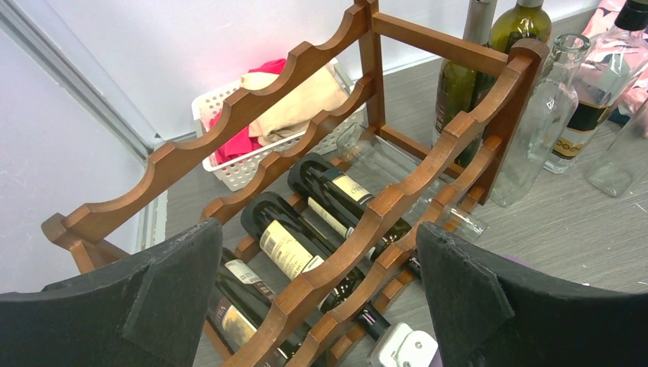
Where, right or left, would the rack seen at (77,231) be in a left-right mirrored copy of the picture?
right
Which direction, left or right, would you tug the rack seen at (77,231) to get it nearer the middle of the image?
right
